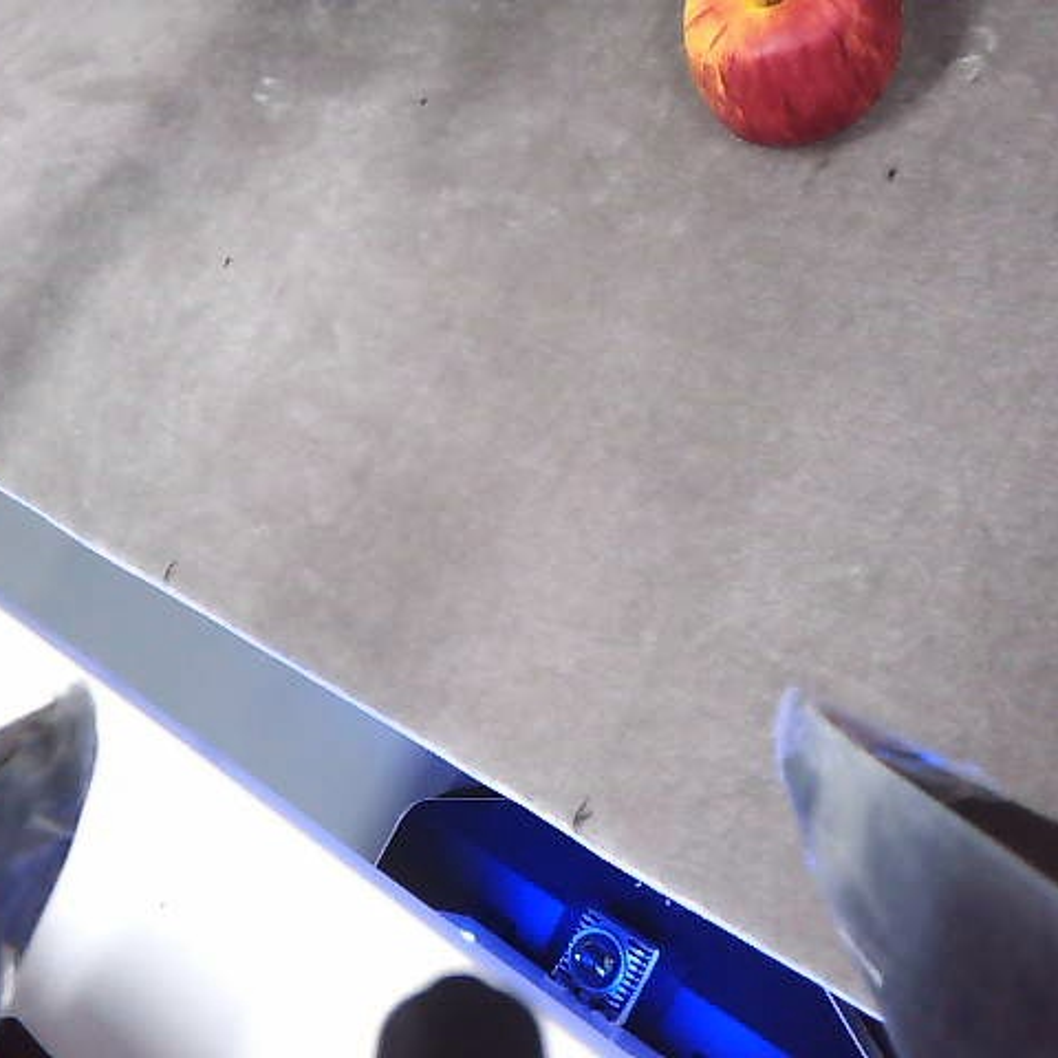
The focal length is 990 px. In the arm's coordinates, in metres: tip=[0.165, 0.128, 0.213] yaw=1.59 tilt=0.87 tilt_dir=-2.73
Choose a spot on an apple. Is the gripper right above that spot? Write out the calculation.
Apple: pixel (790, 65)
Spot straight below the gripper: (719, 861)
Error right in the picture ≈ 0.059 m
Error up in the picture ≈ 0.237 m
Picture right, in the arm's axes = (cos(yaw), sin(yaw)) = (cos(1.59), sin(1.59)) = (-0.019, 1.000)
Picture up, in the arm's axes = (-sin(yaw), cos(yaw)) = (-1.000, -0.019)
Move = error right × picture right + error up × picture up = 0.059 × (-0.019, 1.000) + 0.237 × (-1.000, -0.019) = (-0.238, 0.054) m
Target = tip + move = (0.165, 0.128) + (-0.238, 0.054) = (-0.073, 0.182) m
Length of the move = √((-0.238)² + 0.054²) = 0.244 m
Lined up (within 0.02 m)? 0.244 ≥ 0.02, so no
